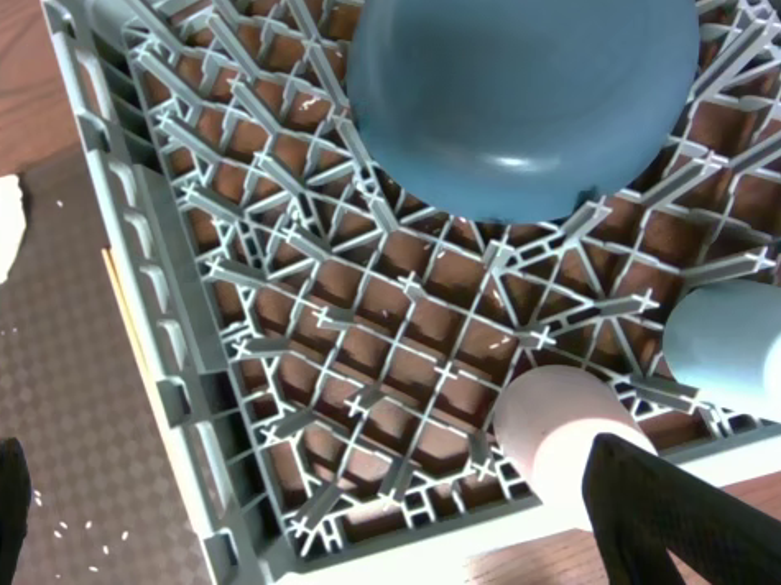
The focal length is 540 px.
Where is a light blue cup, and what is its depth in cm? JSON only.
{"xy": [753, 336], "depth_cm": 24.7}
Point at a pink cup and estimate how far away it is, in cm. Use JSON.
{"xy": [556, 406], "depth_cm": 27.8}
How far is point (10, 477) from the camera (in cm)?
8.3
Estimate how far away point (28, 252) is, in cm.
47.3
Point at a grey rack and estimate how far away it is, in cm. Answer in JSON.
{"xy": [194, 68], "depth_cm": 43.6}
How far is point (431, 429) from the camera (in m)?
0.365
